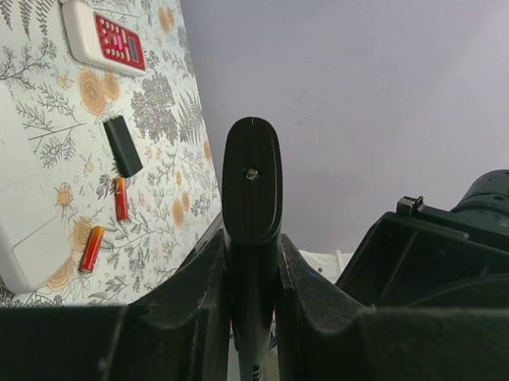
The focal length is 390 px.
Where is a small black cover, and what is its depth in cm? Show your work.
Location: (128, 161)
Edges: (112, 120), (133, 174)
Apparent size = √((133 - 112)² + (174 - 120)²) = 58 px
True size ≈ 6.1 cm
Depth = focal length · true size / apparent size = 390 · 6.1 / 58 = 41.0 cm
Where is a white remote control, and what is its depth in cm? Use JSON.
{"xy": [100, 42], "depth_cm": 37.0}
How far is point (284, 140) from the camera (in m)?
0.786
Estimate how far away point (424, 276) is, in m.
0.208
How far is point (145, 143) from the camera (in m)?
0.475
